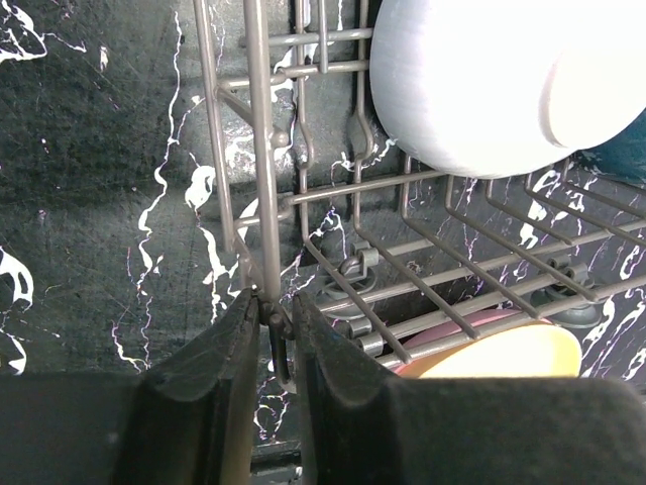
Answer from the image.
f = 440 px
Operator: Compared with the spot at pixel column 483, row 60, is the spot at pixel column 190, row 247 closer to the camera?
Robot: nope
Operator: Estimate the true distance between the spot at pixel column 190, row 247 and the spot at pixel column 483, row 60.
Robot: about 14.3 centimetres
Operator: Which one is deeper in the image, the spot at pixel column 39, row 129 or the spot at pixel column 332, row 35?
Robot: the spot at pixel column 332, row 35
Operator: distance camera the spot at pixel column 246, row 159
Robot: about 19.6 centimetres
